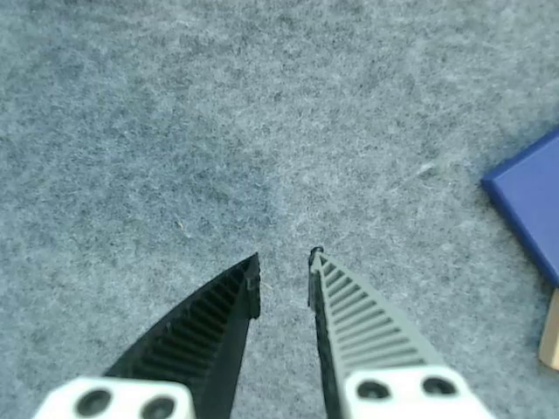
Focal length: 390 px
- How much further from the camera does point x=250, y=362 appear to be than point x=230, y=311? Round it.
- roughly 5 cm
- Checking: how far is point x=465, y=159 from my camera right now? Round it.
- roughly 14 cm
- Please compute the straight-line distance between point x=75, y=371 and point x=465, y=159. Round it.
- roughly 18 cm
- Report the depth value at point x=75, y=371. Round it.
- roughly 16 cm
